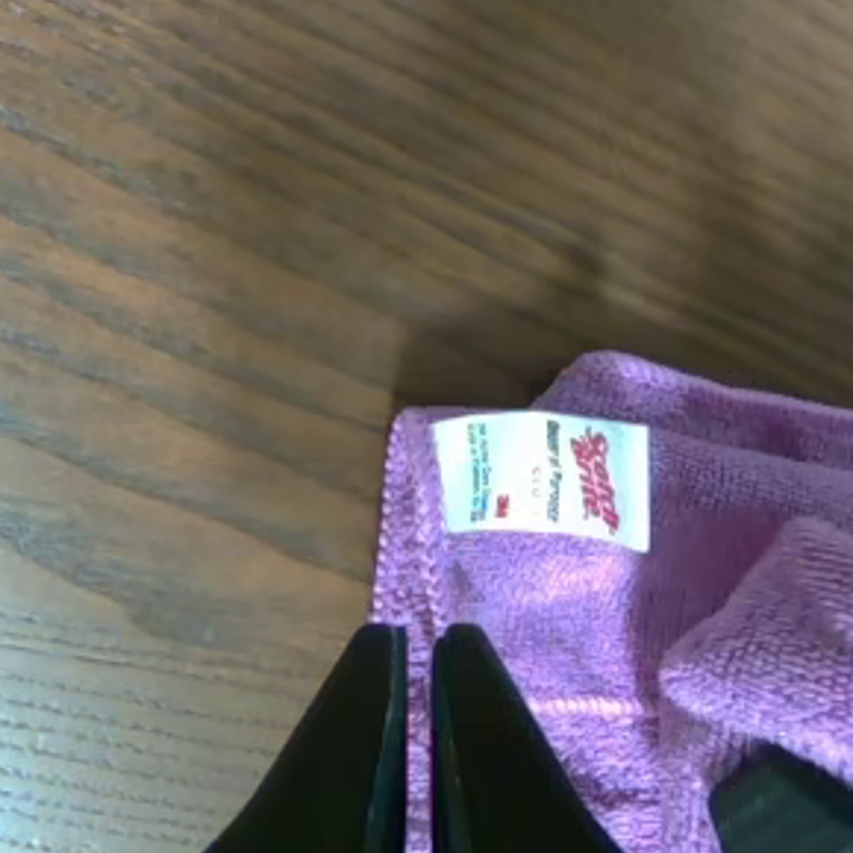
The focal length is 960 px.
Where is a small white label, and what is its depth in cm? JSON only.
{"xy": [539, 469], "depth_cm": 16.5}
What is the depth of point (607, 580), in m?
0.173
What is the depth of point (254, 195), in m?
0.169
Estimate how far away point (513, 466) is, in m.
0.164
